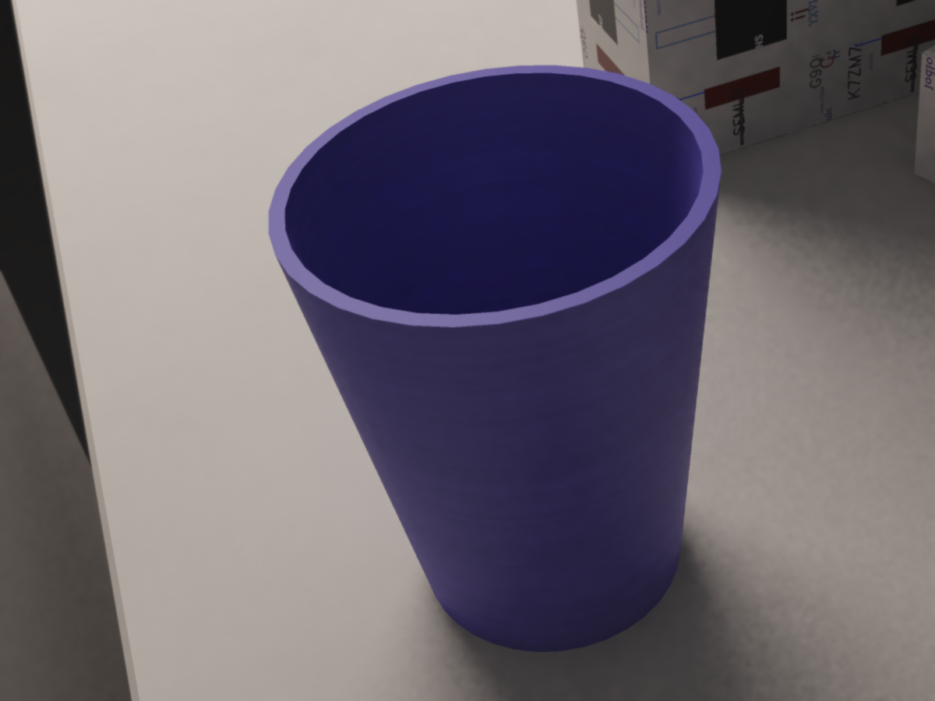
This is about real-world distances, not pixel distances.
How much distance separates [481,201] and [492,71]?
0.091ft

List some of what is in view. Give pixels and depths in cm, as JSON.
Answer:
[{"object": "cup", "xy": [531, 399], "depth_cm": 22.9}]

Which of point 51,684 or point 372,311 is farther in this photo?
point 51,684

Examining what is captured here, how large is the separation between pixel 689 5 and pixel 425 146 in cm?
13.4

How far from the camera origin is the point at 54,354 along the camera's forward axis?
1698 mm

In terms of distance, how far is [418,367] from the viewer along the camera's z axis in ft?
0.743

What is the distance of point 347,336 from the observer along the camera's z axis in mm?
230

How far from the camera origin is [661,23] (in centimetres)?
38.2

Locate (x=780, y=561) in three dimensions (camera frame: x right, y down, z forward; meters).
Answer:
(0.066, 0.045, 0.296)

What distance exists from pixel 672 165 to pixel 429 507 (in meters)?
0.078

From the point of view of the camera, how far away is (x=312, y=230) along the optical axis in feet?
0.858

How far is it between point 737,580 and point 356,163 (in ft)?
0.386

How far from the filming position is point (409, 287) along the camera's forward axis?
0.291m

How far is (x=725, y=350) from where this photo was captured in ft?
1.146

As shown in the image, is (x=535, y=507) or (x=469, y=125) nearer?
(x=535, y=507)

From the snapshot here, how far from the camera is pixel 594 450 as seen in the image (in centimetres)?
24.3

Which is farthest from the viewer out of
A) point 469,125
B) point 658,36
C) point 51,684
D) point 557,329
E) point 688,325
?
point 51,684

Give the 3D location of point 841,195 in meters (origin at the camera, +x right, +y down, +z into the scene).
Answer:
(0.104, -0.043, 0.391)
